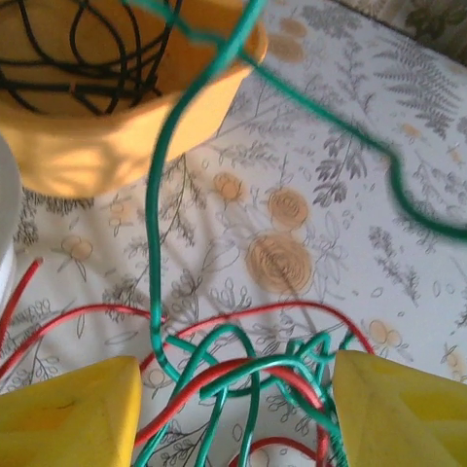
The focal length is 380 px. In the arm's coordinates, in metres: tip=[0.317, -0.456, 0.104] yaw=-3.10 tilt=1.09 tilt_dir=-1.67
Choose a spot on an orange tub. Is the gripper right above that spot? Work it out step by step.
Orange tub: at (110, 156)
Where the gripper would land: (186, 424)
Gap right in the picture ~ -0.047 m
Gap up in the picture ~ 0.095 m
Picture right, in the arm's axes = (cos(yaw), sin(yaw)) = (cos(-3.10), sin(-3.10)) = (-0.999, -0.042)
Picture up, in the arm's axes = (-sin(yaw), cos(yaw)) = (0.042, -0.999)
Move = gap right * picture right + gap up * picture up = -0.047 * (-0.999, -0.042) + 0.095 * (0.042, -0.999) = (0.051, -0.093) m
New position = tip + move = (0.317, -0.456) + (0.051, -0.093) = (0.368, -0.549) m
Distance to move = sqrt(0.051**2 + (-0.093)**2) = 0.106 m
Lined up (within 0.02 m)? 0.106 >= 0.02, so no
